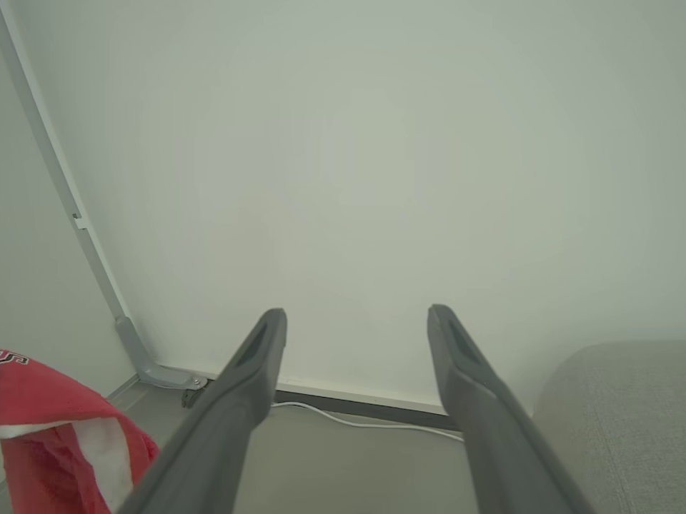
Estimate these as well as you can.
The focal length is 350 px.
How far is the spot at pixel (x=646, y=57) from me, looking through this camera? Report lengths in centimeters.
Close to 41.3 cm.
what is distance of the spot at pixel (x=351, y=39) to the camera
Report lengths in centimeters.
Close to 52.5 cm.
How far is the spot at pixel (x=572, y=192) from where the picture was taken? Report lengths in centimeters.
49.4 cm, roughly.
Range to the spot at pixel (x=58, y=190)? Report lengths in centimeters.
Roughly 78.2 cm from the viewpoint.
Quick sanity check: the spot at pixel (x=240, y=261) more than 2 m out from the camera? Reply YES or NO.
NO
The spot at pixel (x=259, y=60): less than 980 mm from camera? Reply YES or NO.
YES
